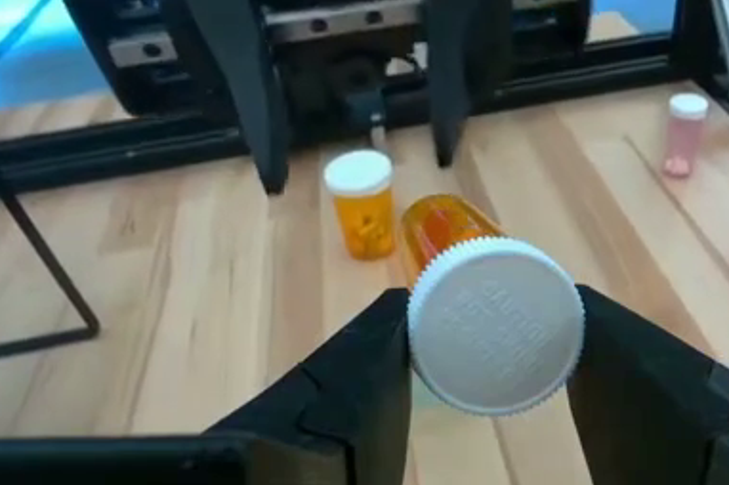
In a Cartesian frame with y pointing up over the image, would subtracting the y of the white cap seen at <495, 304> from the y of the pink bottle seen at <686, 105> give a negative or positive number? Positive
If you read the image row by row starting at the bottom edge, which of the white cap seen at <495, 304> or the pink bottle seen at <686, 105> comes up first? The white cap
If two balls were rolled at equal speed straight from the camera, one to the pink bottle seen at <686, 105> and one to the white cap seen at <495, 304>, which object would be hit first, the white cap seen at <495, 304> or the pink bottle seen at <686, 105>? The white cap
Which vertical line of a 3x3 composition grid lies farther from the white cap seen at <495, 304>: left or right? Left
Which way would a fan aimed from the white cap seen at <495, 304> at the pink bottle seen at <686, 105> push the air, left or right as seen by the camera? Right
